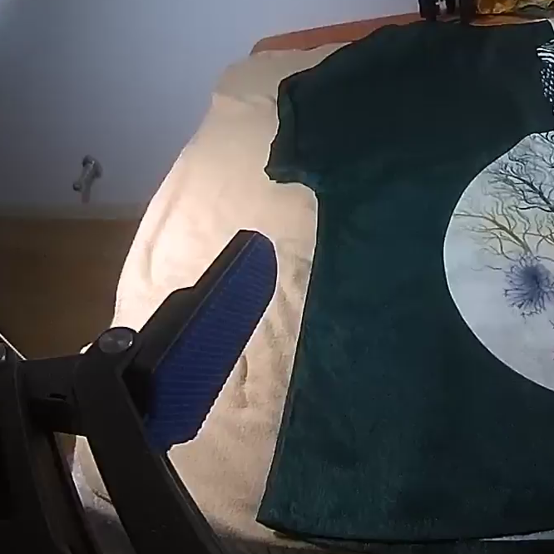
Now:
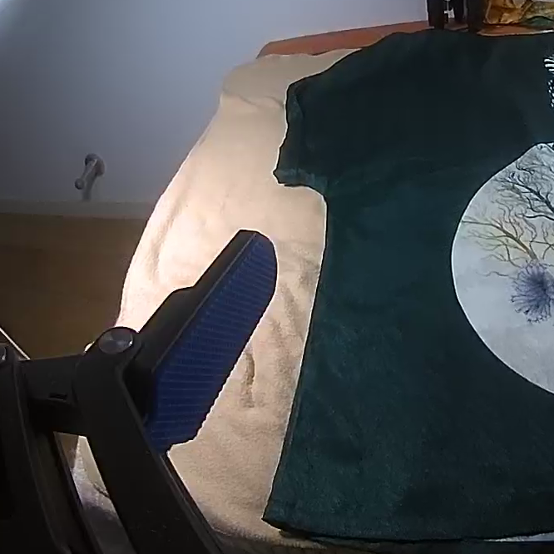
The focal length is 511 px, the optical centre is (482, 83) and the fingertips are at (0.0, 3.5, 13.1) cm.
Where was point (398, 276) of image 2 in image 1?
[392, 275]
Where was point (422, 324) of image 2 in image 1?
[417, 323]
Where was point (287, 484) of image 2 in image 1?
[281, 486]
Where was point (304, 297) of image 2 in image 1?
[296, 296]
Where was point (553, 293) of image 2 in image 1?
[547, 286]
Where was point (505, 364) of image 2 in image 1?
[500, 361]
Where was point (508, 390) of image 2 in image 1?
[504, 388]
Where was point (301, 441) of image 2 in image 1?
[294, 443]
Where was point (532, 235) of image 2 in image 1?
[526, 227]
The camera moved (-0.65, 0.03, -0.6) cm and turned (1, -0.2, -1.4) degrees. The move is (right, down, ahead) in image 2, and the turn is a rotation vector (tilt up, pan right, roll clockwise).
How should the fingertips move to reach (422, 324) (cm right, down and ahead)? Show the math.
Match in image 1: (417, 323)
Lens distortion: too large to triangulate
Depth by eye ~ 29.3 cm
Right of the camera ~ -3.7 cm
Down from the camera ~ 15.1 cm
Offset = (right, down, depth) - fingertips = (-3.7, 15.1, 29.3) - (0.0, 3.5, 13.1) = (-3.7, 11.6, 16.2) cm
Would closing now pinch that exact spot? no
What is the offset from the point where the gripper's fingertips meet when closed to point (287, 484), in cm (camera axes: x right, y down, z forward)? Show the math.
Match in image 1: (281, 486)
Lens distortion: too large to triangulate
Depth by eye ~ 19.3 cm
Right of the camera ~ -10.3 cm
Down from the camera ~ 21.2 cm
Offset = (right, down, depth) - fingertips = (-10.3, 21.2, 19.3) - (0.0, 3.5, 13.1) = (-10.3, 17.7, 6.2) cm
Would closing now pinch that exact spot? no
